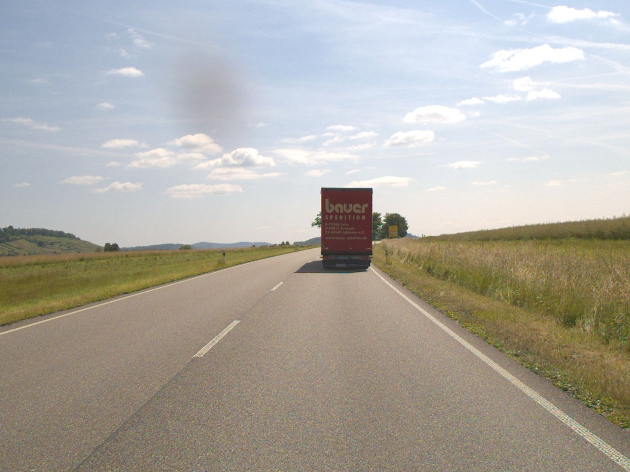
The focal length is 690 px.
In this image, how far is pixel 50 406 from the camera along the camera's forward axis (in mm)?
6582

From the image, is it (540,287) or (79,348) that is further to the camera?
(540,287)

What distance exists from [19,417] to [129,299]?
13333mm

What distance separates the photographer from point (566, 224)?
145 ft

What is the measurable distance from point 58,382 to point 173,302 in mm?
9790

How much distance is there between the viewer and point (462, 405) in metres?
6.48

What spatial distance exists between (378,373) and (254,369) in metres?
1.47

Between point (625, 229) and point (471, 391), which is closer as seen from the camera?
point (471, 391)

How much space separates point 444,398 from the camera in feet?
22.3

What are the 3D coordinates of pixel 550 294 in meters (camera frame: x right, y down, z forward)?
(4.98, 1.19, 14.51)

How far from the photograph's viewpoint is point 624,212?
33.6 m

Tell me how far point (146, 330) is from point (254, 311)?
10.6 feet

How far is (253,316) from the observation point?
1398 cm

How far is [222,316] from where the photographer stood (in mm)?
14090

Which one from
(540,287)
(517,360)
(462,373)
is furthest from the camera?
(540,287)

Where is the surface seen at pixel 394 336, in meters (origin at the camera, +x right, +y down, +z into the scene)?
(1.28, 1.55, 11.19)

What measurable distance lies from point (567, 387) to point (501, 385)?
699mm

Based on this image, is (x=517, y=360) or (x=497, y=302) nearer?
(x=517, y=360)

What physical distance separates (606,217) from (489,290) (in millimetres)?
20557

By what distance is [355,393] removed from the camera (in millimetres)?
7043

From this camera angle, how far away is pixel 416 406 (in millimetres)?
6379

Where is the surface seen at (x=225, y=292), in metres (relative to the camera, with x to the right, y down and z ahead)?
(-2.67, 1.62, 21.01)

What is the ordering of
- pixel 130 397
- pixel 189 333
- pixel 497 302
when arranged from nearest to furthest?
pixel 130 397, pixel 189 333, pixel 497 302
